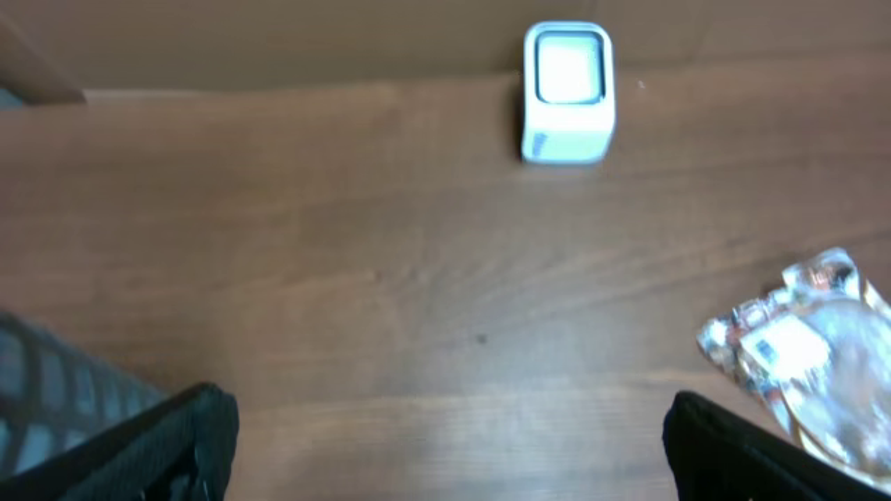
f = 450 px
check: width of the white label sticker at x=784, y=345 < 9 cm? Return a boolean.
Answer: true
